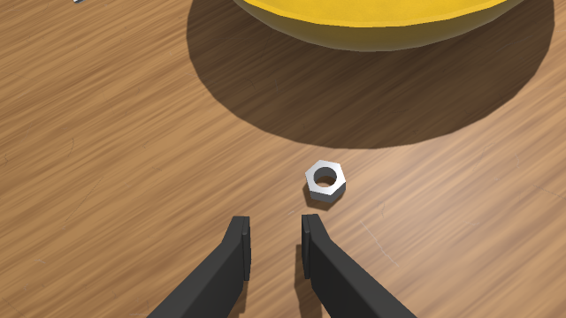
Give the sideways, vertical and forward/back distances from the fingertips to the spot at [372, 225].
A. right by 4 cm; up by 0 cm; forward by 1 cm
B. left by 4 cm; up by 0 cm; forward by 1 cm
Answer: A
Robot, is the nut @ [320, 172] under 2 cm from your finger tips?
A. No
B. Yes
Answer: A
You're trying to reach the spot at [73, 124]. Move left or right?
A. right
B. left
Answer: B
